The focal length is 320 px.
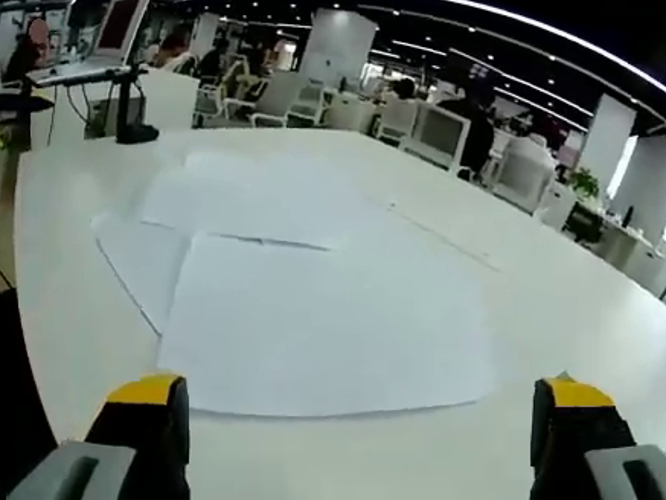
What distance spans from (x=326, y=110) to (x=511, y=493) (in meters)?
3.780

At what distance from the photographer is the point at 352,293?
335 millimetres

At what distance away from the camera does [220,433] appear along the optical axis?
172mm

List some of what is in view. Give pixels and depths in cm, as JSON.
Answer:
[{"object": "bench", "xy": [604, 340], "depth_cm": 36.7}]

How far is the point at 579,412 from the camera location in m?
0.065

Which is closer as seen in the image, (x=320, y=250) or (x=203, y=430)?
(x=203, y=430)

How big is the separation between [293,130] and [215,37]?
18.590ft

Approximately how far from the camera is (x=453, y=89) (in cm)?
267.8

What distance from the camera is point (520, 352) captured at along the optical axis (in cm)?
31.0

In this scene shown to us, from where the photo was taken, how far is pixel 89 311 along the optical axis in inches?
8.28

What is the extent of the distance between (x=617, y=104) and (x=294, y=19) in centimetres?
587.1

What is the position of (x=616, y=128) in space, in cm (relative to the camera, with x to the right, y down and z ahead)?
(465.4, -199.3, 346.0)

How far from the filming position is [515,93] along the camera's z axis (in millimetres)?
4563

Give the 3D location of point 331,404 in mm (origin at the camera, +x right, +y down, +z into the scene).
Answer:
(-3, 112, 213)

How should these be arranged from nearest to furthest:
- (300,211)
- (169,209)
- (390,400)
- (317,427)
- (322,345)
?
(317,427) → (390,400) → (322,345) → (169,209) → (300,211)

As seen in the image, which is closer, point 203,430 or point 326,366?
point 203,430

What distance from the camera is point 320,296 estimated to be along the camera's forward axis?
31.6 cm

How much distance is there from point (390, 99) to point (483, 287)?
3604 millimetres
